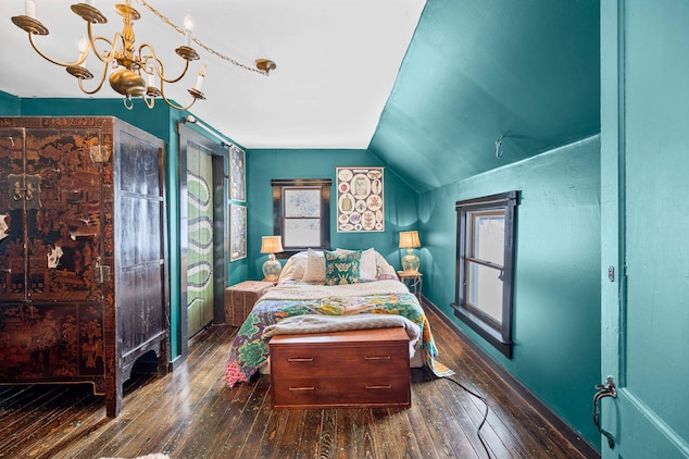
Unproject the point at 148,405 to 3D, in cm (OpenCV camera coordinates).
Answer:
(-147, 132, 240)

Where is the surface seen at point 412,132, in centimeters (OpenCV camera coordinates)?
(70, -100, 330)

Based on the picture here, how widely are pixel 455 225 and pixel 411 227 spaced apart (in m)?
1.54

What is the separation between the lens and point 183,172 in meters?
3.12

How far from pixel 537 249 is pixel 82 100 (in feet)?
13.4

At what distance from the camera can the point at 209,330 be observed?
159 inches

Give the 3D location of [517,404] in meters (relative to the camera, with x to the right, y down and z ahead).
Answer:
(1.26, 1.27, 2.32)

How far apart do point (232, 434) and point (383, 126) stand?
3.24 meters

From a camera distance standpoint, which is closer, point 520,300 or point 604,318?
point 604,318

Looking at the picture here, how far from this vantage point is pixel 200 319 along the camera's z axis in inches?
155

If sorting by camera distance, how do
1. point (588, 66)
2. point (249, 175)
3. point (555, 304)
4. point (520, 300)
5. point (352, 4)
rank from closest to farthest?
1. point (588, 66)
2. point (352, 4)
3. point (555, 304)
4. point (520, 300)
5. point (249, 175)

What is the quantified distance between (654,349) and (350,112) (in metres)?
3.15

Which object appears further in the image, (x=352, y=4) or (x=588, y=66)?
(x=352, y=4)

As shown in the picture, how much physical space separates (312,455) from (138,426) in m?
1.22

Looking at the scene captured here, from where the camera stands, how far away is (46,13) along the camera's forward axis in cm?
177

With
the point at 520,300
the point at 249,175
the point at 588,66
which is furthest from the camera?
the point at 249,175

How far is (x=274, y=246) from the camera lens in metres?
4.68

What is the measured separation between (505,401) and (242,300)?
308 cm

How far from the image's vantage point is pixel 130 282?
2.45m

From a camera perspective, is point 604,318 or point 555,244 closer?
point 604,318

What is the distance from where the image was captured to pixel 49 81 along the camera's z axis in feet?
8.64

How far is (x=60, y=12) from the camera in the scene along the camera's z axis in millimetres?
1771

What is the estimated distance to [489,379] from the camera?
8.83 feet
